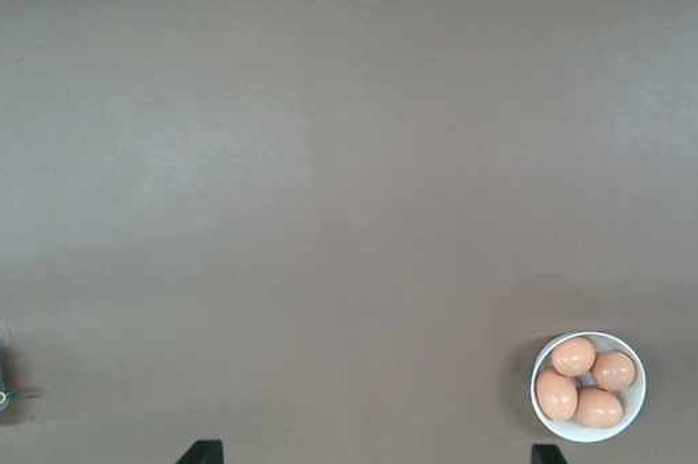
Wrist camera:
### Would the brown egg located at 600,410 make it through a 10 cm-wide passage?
yes

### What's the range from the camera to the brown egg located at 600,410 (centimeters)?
53.3 cm

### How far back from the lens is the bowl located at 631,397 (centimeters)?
54.3 cm

